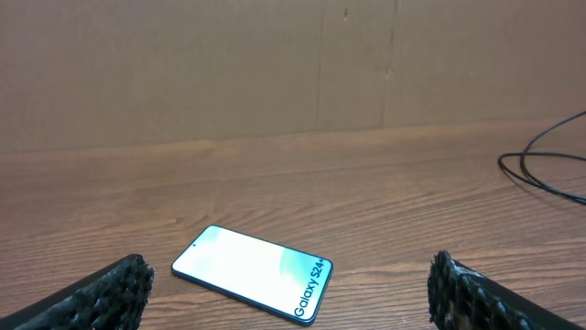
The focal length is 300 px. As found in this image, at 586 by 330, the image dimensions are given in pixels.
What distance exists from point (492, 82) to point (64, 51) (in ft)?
2.790

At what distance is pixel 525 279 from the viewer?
0.988 feet

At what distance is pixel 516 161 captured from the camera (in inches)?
20.41

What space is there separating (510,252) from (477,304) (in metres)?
0.333

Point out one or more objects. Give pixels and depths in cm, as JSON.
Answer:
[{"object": "brown cardboard wall", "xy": [274, 63], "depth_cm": 56.8}, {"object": "phone", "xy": [254, 273], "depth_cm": 29.8}]

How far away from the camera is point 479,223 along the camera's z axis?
377 mm

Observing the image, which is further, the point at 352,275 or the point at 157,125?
the point at 157,125

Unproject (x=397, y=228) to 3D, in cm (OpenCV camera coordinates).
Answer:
(12.9, 7.8, 36.9)

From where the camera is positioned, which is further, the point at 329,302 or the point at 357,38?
the point at 357,38

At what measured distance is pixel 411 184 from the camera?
458mm

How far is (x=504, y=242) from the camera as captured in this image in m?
0.347

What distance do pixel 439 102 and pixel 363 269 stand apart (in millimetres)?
496

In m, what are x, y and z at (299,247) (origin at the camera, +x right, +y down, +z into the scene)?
(0.007, 0.093, 0.342)

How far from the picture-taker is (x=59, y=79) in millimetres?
517

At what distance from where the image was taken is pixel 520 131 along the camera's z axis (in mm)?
640

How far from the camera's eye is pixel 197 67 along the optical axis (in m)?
0.547

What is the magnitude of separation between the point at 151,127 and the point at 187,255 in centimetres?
35.4

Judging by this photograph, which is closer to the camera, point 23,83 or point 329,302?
point 329,302
